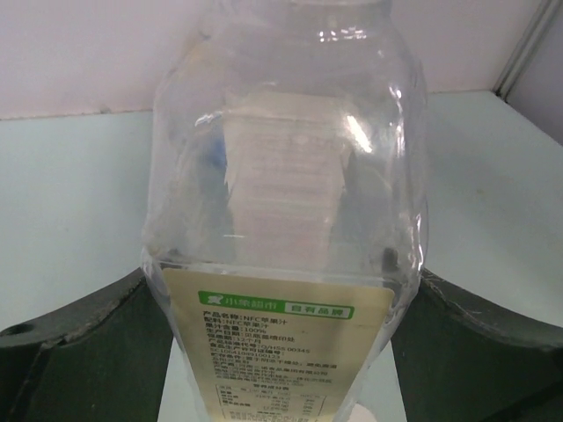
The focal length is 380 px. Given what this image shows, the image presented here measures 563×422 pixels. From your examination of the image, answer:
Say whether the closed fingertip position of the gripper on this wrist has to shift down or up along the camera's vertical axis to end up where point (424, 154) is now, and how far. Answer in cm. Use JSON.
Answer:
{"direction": "up", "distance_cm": 10.6}

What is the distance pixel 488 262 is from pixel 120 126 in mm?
521

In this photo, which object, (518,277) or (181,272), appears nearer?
(181,272)

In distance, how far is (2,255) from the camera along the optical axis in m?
0.376

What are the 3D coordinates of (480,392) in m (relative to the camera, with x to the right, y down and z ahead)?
(0.037, 0.034, 0.069)

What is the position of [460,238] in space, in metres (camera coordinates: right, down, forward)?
(0.225, 0.035, 0.467)

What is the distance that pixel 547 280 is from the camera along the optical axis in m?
0.436

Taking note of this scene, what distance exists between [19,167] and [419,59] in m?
0.673

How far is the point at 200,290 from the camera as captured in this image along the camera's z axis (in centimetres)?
8.7

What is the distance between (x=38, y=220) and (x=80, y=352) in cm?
40.9

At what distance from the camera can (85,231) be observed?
408mm

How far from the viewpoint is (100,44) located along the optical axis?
1.703 ft

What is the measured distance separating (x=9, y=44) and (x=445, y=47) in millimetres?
707

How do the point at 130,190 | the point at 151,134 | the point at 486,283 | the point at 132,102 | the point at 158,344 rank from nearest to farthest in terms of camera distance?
the point at 158,344
the point at 486,283
the point at 130,190
the point at 151,134
the point at 132,102

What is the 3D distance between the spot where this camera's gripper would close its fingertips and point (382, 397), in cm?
23.8

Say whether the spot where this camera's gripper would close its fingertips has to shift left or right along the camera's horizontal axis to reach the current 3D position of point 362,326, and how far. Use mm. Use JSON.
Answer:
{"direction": "right", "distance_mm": 18}

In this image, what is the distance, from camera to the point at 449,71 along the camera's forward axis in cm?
75.8

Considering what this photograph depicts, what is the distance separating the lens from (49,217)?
0.415m

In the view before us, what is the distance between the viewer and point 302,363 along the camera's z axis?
106 mm

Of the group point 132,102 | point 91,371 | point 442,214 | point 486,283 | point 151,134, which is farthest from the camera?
point 132,102

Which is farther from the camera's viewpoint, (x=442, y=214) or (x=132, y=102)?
(x=132, y=102)

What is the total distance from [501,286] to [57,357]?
46.3 centimetres

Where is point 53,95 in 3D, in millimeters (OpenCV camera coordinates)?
(-326, -165, 544)

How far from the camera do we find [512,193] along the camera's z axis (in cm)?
54.5

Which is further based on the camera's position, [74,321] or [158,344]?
[158,344]

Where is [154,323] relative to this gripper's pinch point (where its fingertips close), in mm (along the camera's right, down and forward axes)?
(-38, 14, -41)

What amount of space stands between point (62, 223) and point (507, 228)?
21.28 inches
